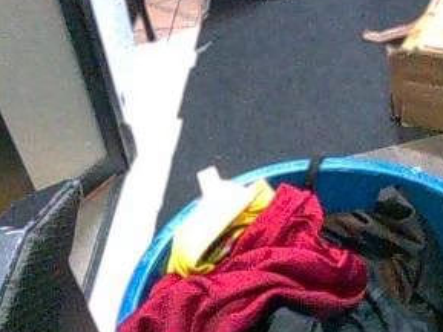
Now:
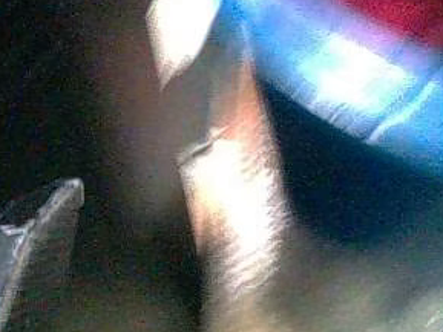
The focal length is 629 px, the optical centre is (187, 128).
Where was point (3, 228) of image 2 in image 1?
on the gripper
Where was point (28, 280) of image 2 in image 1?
on the gripper
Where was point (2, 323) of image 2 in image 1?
on the gripper
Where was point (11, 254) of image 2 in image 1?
on the gripper
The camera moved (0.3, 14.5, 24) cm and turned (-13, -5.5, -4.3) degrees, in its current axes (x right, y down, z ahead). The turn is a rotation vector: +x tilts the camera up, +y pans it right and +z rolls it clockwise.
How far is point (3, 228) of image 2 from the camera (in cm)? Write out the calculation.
In image 1: it moves with the camera, so can't triangulate
Depth ≈ 8.7 cm
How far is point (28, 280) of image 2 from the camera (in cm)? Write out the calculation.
In image 1: it moves with the camera, so can't triangulate
Depth ≈ 8.4 cm
